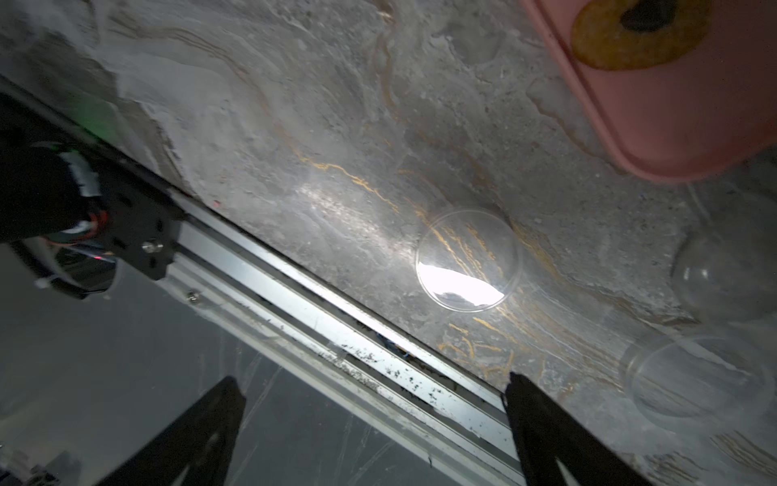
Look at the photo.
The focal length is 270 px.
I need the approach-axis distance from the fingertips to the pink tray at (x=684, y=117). 84 mm
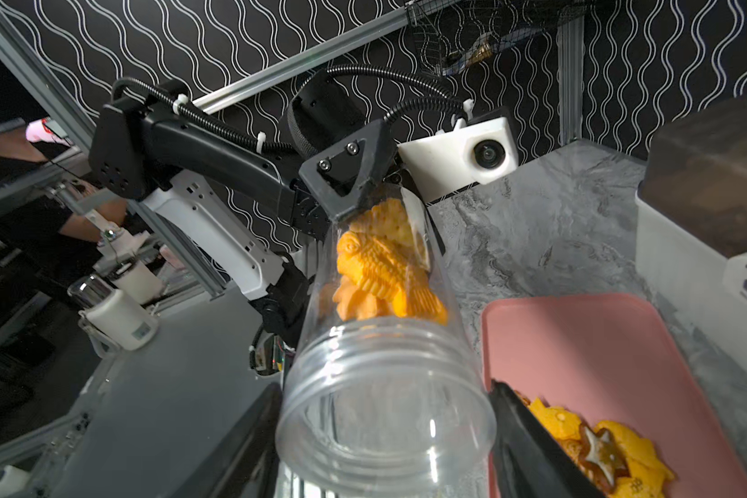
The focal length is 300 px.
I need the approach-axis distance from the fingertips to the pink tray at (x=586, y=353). 222 mm
